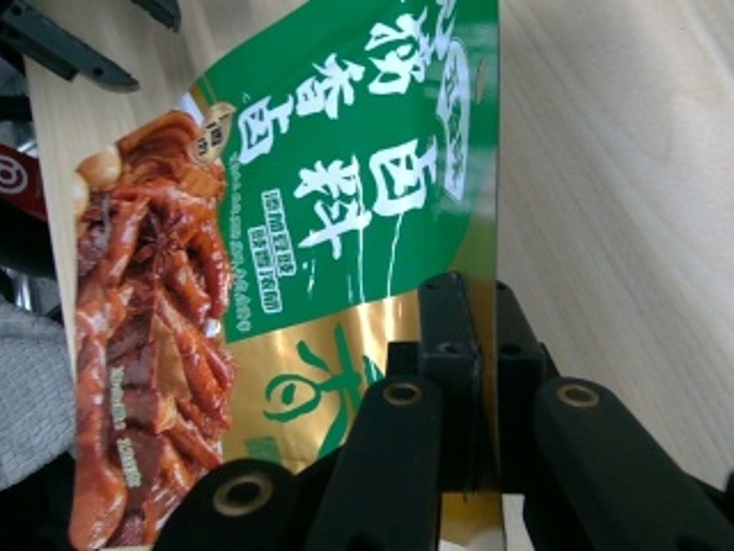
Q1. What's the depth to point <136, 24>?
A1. 0.249 m.

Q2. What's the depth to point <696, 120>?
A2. 0.142 m.

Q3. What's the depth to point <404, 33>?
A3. 0.173 m.

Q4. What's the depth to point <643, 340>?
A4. 0.137 m.

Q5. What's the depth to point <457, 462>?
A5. 0.079 m.

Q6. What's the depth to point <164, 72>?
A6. 0.235 m.

